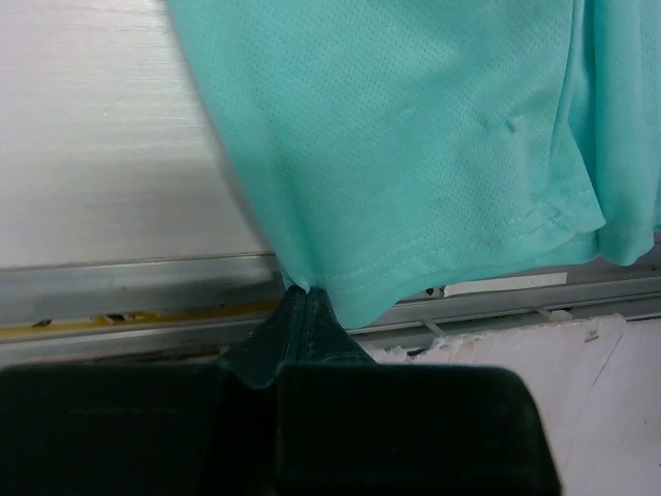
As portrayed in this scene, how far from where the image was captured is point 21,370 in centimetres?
3.5

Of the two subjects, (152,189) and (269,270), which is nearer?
(152,189)

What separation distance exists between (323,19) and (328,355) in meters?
0.092

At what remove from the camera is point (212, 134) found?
0.412 feet

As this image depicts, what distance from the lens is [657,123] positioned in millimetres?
150

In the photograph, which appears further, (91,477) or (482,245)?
(482,245)

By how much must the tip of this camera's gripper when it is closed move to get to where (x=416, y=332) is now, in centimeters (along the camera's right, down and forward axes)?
(4.7, 1.9, 3.0)

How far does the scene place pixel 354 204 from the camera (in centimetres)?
13.6

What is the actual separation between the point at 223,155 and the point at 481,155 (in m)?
0.086

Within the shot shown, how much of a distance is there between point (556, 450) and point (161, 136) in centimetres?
26.3

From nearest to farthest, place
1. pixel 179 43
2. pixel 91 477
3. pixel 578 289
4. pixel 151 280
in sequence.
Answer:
pixel 91 477 < pixel 179 43 < pixel 151 280 < pixel 578 289

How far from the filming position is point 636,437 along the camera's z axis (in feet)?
0.838

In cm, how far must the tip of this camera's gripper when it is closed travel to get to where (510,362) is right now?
11.4

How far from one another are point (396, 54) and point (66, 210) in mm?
111

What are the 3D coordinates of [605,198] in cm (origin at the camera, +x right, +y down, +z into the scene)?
(10.9, -2.0, 15.5)

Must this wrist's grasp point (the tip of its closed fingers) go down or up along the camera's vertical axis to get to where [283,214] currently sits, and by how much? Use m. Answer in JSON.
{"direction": "up", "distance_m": 0.029}

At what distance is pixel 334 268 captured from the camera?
0.142 meters

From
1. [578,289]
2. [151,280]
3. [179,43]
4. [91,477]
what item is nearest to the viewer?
[91,477]

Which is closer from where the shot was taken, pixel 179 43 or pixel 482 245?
pixel 179 43

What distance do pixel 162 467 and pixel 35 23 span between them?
0.400ft

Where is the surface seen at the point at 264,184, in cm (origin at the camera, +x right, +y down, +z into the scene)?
(-1.8, -2.1, 12.9)

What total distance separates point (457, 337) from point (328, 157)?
0.104 meters

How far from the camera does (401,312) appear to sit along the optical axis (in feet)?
0.581

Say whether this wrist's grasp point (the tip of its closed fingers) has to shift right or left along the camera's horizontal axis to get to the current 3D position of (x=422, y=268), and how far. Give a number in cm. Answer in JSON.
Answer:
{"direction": "right", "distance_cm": 4.3}

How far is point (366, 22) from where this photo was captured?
11.7 centimetres

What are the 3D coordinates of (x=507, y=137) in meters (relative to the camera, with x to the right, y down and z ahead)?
(0.063, -0.039, 0.137)

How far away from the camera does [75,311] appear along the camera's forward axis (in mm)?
135
